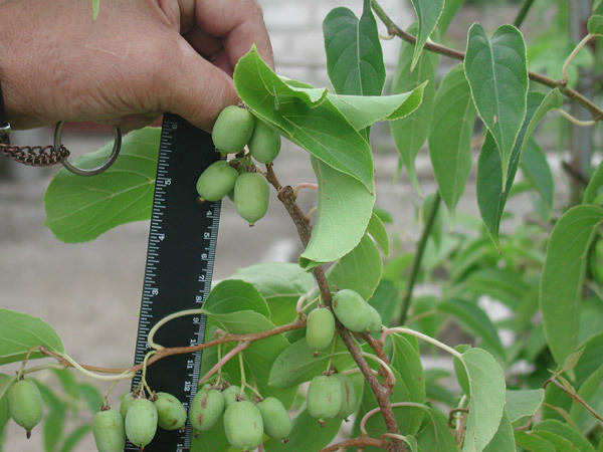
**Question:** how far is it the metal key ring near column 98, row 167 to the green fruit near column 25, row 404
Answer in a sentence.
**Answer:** Between the metal key ring near column 98, row 167 and the green fruit near column 25, row 404, the distance is 14.0 centimeters.

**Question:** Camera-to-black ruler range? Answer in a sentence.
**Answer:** The black ruler lies at roughly 56.7 centimeters from the camera.

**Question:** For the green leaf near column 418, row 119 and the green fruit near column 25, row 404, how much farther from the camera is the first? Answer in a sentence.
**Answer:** The range offset of the green leaf near column 418, row 119 beyond the green fruit near column 25, row 404 is 15.5 centimeters.

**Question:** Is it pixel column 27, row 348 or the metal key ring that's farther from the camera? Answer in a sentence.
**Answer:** Measured from the camera, the farther of pixel column 27, row 348 and the metal key ring is the metal key ring.

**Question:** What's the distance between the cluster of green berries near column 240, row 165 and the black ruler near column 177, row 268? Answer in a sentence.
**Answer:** The distance separating the cluster of green berries near column 240, row 165 and the black ruler near column 177, row 268 is roughly 7.3 centimeters.

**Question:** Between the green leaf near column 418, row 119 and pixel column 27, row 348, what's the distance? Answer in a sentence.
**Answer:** The vector from the green leaf near column 418, row 119 to pixel column 27, row 348 has a length of 26.0 centimeters.

